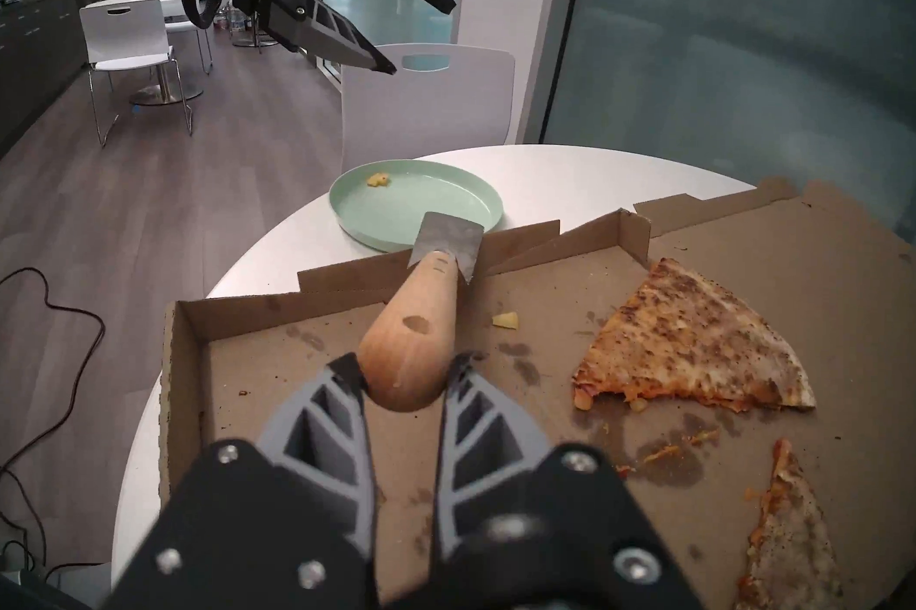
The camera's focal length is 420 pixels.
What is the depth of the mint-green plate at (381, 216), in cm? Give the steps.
Physical size ≈ 17.8 cm
Edges: (337, 216), (488, 184)
Apparent size = √((488 − 337)² + (216 − 184)²) = 154 px
Depth = focal length × physical size / apparent size = 420 × 17.8 / 154 = 48.5 cm
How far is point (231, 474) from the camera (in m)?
0.071
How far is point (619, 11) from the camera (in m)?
0.929
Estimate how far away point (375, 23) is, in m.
2.714
